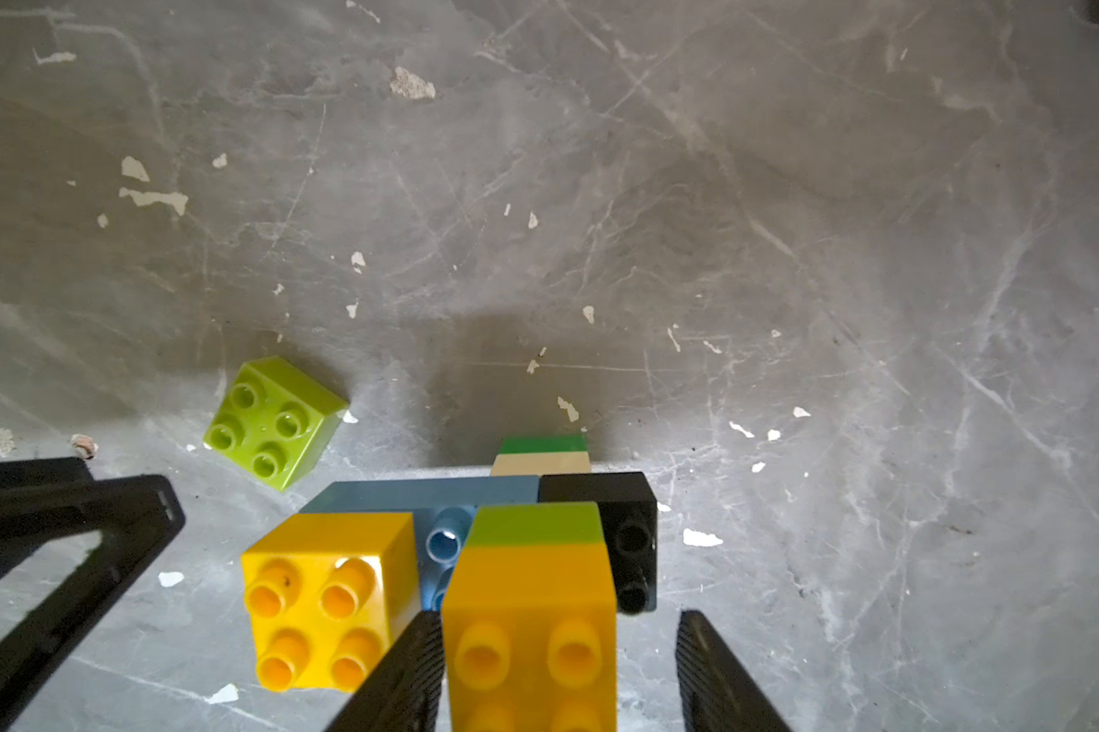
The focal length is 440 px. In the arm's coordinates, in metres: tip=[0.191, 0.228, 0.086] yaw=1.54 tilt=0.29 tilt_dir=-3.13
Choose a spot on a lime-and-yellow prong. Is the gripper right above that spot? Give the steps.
Lime-and-yellow prong: at (532, 602)
Spot straight below the gripper: (556, 632)
Gap right in the picture ≈ -0.004 m
Gap up in the picture ≈ 0.016 m
Picture right, in the arm's axes = (cos(yaw), sin(yaw)) = (cos(1.54), sin(1.54)) = (0.031, 1.000)
Picture up, in the arm's axes = (-sin(yaw), cos(yaw)) = (-1.000, 0.031)
Move = gap right × picture right + gap up × picture up = -0.004 × (0.031, 1.000) + 0.016 × (-1.000, 0.031) = (-0.016, -0.004) m
New position = tip + move = (0.191, 0.228) + (-0.016, -0.004) = (0.175, 0.224) m
Distance to move = √((-0.016)² + (-0.004)²) = 0.016 m
Lined up (within 0.02 m)? 0.016 < 0.02, so yes
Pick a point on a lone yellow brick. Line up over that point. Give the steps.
Lone yellow brick: at (326, 594)
Spot straight below the gripper: (556, 632)
Gap right in the picture ≈ -0.049 m
Gap up in the picture ≈ 0.007 m
Picture right, in the arm's axes = (cos(yaw), sin(yaw)) = (cos(1.54), sin(1.54)) = (0.031, 1.000)
Picture up, in the arm's axes = (-sin(yaw), cos(yaw)) = (-1.000, 0.031)
Move = gap right × picture right + gap up × picture up = -0.049 × (0.031, 1.000) + 0.007 × (-1.000, 0.031) = (-0.009, -0.049) m
New position = tip + move = (0.191, 0.228) + (-0.009, -0.049) = (0.182, 0.179) m
Distance to move = √((-0.009)² + (-0.049)²) = 0.050 m
Lined up before moving (within 0.02 m)? 0.050 ≥ 0.02, so no
